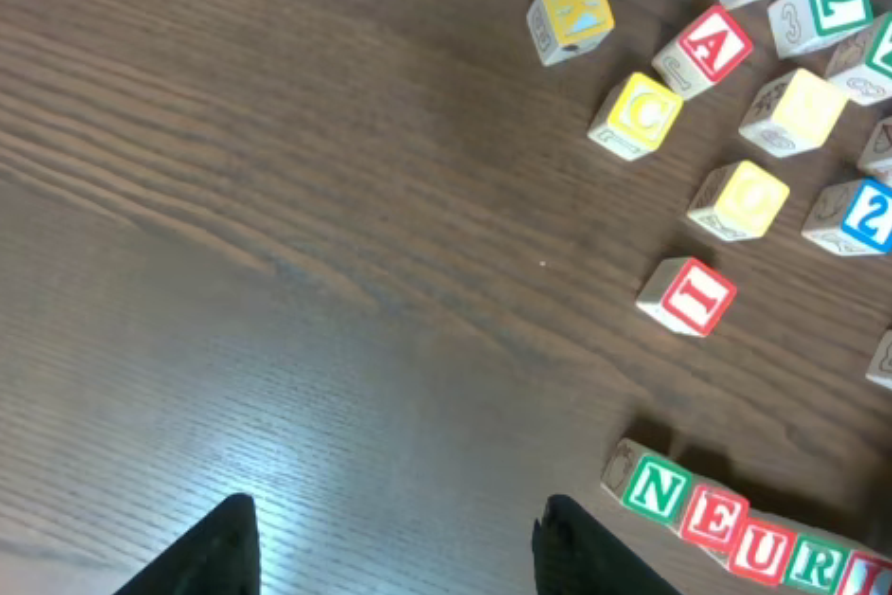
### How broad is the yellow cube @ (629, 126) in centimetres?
3.4 cm

